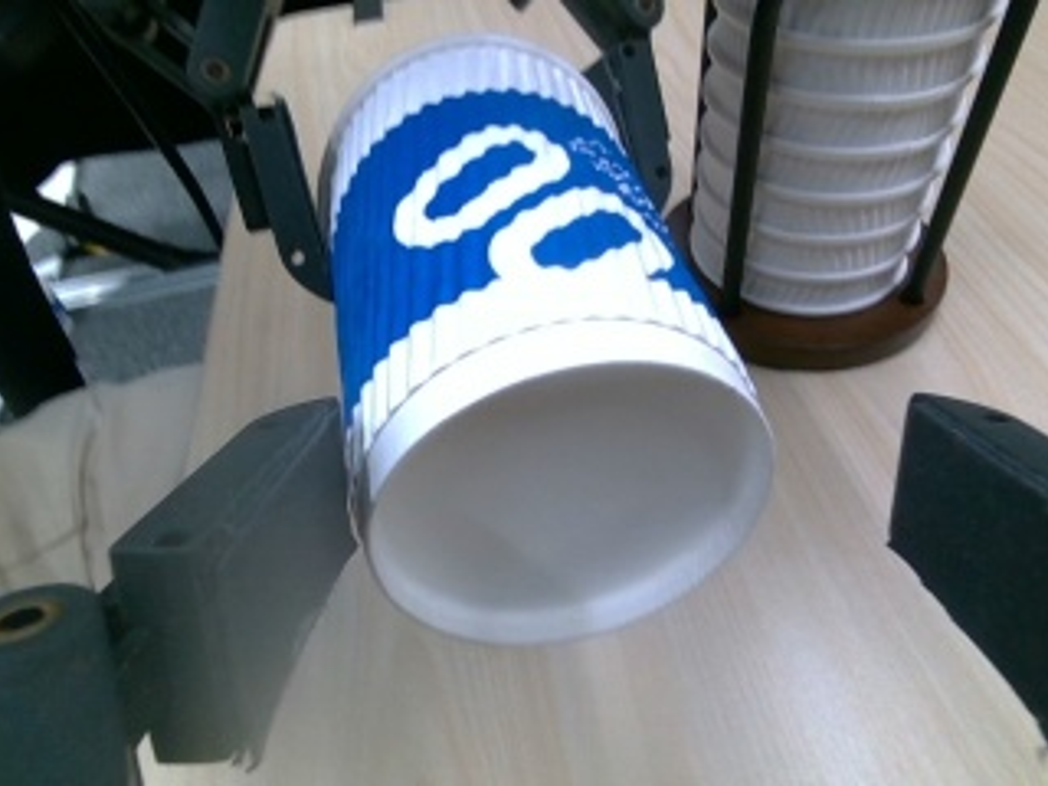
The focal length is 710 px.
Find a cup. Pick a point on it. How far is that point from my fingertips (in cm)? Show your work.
Where the fingertips would meet: pixel (615, 432), depth ≈ 11.2 cm
Cup: pixel (558, 440), depth ≈ 9.6 cm
Ahead = object depth - fingertip depth = 9.6 - 11.2 = -1.6 cm
Right of the fingertips ≈ -0.9 cm
Down from the fingertips ≈ 0.0 cm
Distance = √(ahead² + right² + down²) = √((-1.6)² + (-0.9)² + 0.0²) = 1.8 cm
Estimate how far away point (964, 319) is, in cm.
25.4
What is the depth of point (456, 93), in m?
0.13
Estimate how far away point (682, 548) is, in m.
0.12
